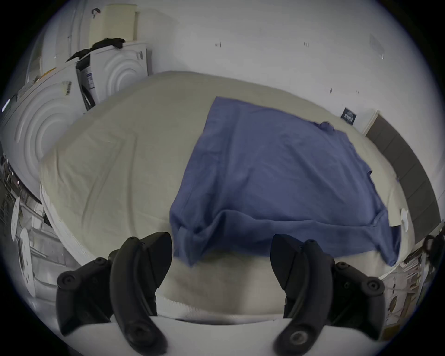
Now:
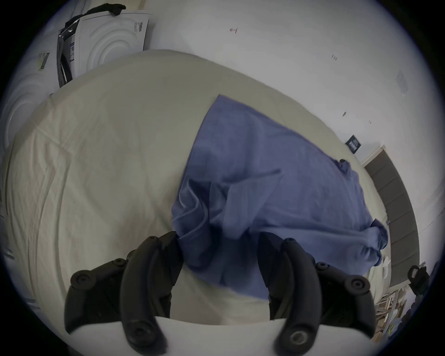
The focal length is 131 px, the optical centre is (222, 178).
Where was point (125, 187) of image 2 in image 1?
[178, 137]
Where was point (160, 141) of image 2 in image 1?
[191, 120]
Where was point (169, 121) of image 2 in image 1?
[192, 112]
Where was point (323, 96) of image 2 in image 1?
[307, 78]
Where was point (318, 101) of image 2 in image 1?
[304, 84]
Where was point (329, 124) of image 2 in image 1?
[320, 101]
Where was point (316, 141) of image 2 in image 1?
[297, 112]
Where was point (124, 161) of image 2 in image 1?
[175, 129]
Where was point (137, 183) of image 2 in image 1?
[184, 135]
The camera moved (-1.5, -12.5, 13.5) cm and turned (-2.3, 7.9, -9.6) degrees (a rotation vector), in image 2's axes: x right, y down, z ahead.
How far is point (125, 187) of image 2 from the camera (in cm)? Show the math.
Same point in image 1: (178, 137)
Lens distortion: too large to triangulate
Depth by eye ≈ 10.8 cm
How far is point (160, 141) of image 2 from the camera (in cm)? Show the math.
Same point in image 1: (191, 120)
Lens distortion: too large to triangulate
Depth by eye ≈ 15.0 cm
